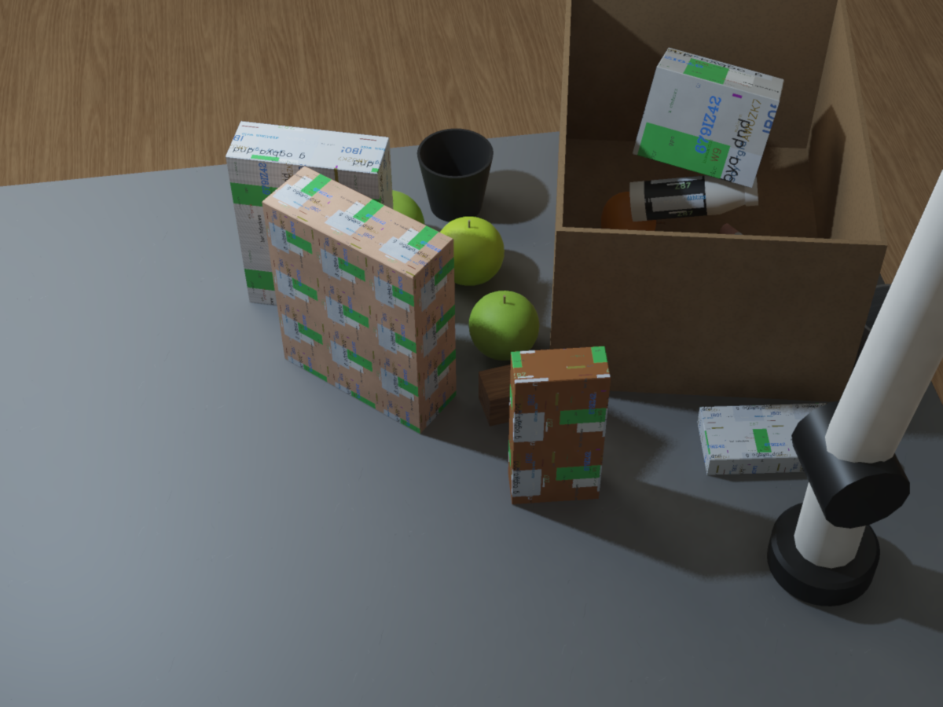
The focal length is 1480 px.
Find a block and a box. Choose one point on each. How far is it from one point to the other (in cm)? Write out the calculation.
Block: at (495, 393), depth ≈ 146.1 cm
Box: at (364, 297), depth ≈ 138.2 cm
Gap across the image ≈ 15.4 cm
Depth gap = 146.1 - 138.2 = 7.9 cm
Total distance = √(gap across the image² + depth gap²) = √(15.4² + 7.9²) = 17.3 cm
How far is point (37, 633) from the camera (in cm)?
132.6
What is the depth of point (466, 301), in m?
1.603
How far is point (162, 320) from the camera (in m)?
1.585
